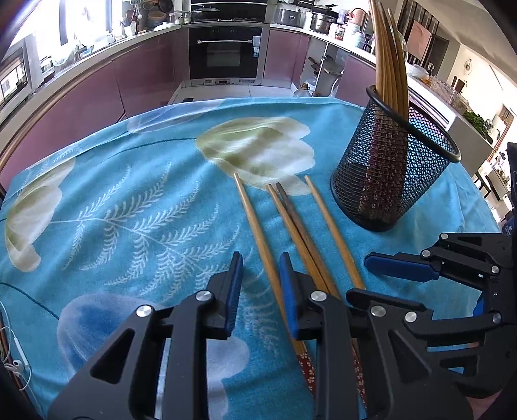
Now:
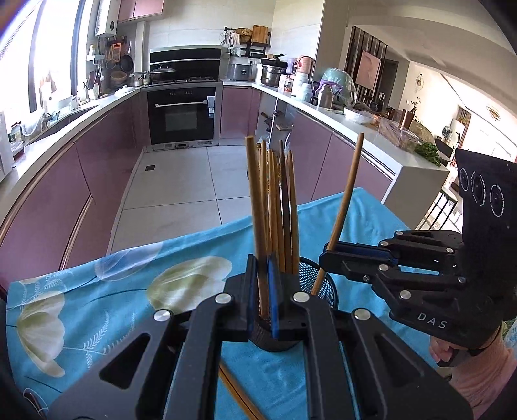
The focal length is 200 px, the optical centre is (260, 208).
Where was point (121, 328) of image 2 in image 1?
[146, 181]
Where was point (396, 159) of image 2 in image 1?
[450, 109]
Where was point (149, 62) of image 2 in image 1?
[191, 3]
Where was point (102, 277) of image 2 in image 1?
[135, 129]
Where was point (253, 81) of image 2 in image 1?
[301, 27]
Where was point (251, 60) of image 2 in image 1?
[299, 9]
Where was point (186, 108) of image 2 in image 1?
[229, 45]
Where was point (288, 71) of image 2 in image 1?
[339, 21]
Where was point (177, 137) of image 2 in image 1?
[218, 73]
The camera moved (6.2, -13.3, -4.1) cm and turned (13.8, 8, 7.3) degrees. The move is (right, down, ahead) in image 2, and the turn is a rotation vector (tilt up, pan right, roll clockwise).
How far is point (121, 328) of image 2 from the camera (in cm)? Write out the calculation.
Same point in image 1: (146, 181)
Lens distortion: too large to triangulate
Depth ≈ 18.0 cm
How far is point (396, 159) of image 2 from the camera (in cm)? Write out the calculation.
Same point in image 1: (450, 109)
Lens distortion: too large to triangulate
Depth ≈ 57.3 cm
